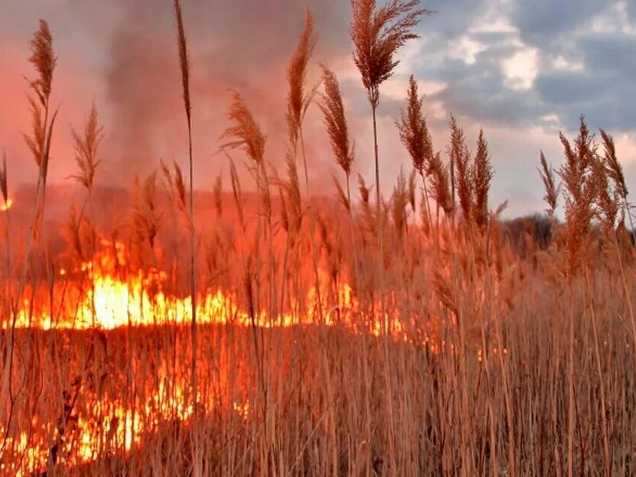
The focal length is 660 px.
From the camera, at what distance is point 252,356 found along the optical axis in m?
3.57

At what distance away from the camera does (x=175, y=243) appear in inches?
157

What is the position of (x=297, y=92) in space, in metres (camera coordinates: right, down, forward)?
(-0.09, -0.59, 2.69)

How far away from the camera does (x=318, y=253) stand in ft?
14.6

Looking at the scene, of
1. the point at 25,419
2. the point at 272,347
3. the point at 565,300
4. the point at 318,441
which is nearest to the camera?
the point at 272,347

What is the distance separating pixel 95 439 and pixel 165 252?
1.18 meters

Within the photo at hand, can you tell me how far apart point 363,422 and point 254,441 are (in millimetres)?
905

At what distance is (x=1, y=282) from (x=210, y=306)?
1.17m

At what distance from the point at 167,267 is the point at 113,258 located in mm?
340

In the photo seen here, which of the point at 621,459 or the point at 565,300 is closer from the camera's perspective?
the point at 621,459

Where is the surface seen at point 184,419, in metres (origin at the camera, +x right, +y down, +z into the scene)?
(-0.71, 0.96, 3.48)

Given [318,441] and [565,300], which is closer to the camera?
[318,441]

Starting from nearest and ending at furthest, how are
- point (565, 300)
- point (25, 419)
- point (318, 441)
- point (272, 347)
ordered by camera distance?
point (272, 347) < point (25, 419) < point (318, 441) < point (565, 300)

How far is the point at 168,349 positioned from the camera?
138 inches

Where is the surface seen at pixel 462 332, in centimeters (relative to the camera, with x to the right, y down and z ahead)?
(49, 32, 228)

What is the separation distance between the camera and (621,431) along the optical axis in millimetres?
4309

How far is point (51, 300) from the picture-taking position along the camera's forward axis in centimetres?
281

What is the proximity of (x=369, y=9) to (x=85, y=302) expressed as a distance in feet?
7.13

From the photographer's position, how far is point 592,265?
125 inches

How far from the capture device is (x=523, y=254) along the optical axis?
11887 mm

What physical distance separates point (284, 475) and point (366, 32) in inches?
65.1

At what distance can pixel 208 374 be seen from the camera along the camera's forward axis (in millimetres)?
3497
